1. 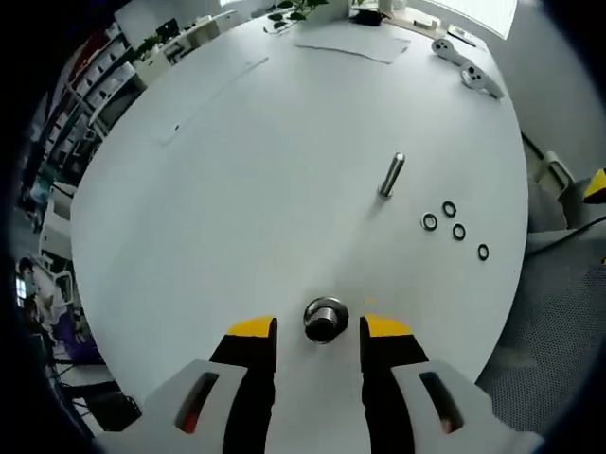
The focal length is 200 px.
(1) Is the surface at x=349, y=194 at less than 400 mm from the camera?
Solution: Yes.
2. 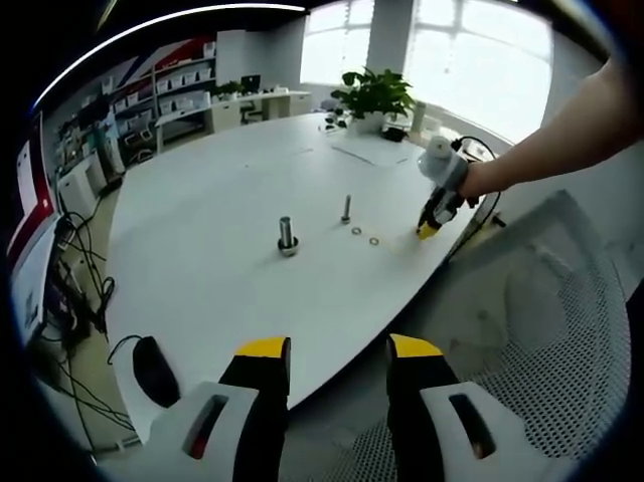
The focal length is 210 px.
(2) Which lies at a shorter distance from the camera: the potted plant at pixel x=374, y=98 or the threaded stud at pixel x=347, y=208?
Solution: The threaded stud.
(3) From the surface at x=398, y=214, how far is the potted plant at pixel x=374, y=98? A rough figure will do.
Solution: Approximately 720 mm.
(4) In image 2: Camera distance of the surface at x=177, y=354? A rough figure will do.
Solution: Approximately 208 mm.
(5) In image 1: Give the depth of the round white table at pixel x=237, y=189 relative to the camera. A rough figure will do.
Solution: Approximately 216 mm.
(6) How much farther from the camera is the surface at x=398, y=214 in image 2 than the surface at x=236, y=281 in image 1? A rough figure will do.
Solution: 290 mm.
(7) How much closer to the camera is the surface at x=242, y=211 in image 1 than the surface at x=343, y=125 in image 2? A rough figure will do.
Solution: 646 mm.
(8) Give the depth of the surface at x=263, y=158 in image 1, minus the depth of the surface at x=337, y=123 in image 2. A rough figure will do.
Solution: -625 mm.
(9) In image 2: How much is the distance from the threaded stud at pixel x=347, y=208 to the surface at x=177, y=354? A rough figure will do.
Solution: Approximately 392 mm.
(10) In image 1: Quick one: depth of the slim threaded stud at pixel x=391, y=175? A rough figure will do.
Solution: Approximately 160 mm.
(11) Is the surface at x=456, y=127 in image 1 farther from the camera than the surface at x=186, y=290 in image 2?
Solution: No.
